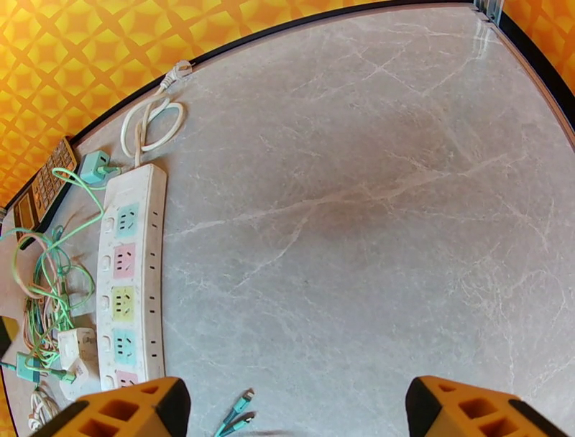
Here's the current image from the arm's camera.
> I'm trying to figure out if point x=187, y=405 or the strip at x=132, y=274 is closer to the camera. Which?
point x=187, y=405
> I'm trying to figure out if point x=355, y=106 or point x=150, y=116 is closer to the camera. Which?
point x=355, y=106
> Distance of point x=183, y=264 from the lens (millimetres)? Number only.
278
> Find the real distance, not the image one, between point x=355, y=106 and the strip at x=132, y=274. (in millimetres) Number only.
269
